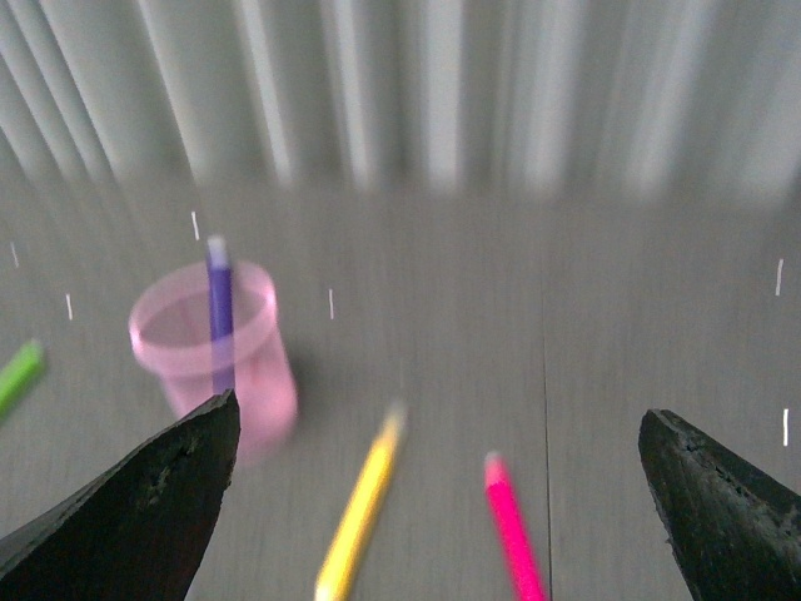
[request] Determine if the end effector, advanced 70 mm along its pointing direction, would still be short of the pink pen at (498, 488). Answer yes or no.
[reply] Yes.
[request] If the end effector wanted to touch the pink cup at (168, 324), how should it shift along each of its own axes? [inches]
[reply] Left 6.4 in, down 4.1 in and forward 7.9 in.
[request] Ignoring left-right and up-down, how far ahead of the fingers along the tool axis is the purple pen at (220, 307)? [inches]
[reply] 8.0 in.
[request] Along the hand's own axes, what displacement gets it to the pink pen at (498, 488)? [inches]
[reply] Right 2.0 in, down 6.9 in and forward 5.1 in.
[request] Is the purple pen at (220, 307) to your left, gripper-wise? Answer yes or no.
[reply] Yes.
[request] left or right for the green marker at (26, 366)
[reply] Left.
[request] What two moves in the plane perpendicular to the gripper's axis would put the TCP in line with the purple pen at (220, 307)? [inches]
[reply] Left 4.9 in and down 3.6 in.
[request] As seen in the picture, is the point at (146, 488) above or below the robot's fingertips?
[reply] Below.
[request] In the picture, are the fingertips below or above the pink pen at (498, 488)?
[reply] Above.
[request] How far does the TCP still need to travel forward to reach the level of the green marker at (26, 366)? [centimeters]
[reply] 24.9 cm.
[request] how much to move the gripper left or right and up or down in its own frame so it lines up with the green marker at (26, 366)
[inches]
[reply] Left 12.4 in and down 6.9 in.
